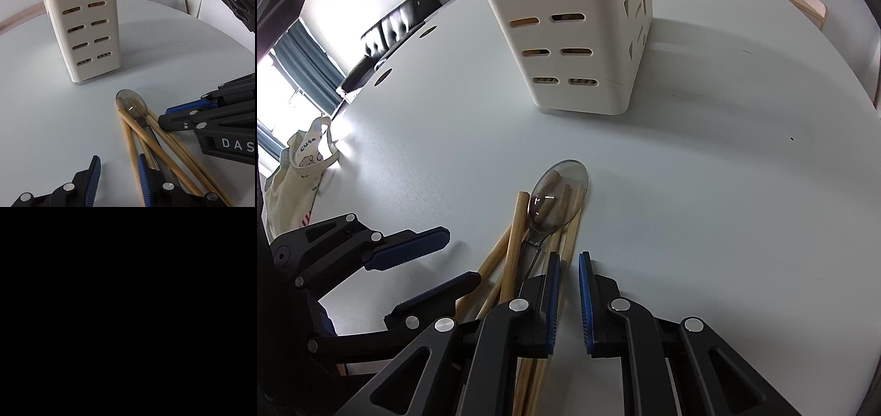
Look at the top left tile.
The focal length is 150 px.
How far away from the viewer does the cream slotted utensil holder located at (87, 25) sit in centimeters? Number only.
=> 15.2
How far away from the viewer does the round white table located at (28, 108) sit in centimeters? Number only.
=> 18.8
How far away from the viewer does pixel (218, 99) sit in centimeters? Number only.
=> 13.2
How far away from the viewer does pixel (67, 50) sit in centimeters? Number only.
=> 16.5
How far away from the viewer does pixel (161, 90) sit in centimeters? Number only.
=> 20.9
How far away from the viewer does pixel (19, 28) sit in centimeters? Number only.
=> 52.3
